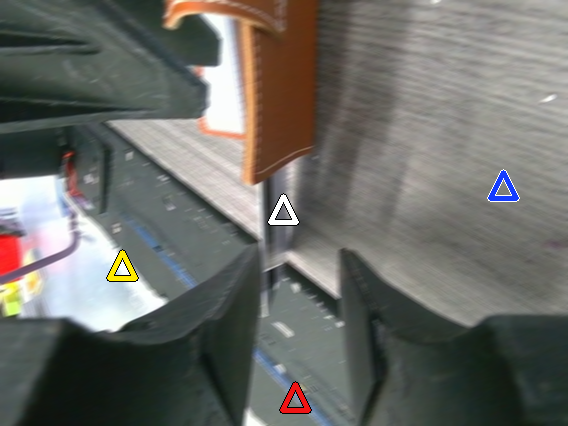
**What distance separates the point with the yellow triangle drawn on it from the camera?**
362 millimeters

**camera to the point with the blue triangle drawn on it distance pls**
119 millimeters

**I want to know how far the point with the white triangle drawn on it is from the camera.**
182 millimeters

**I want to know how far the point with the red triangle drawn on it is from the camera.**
212 millimeters

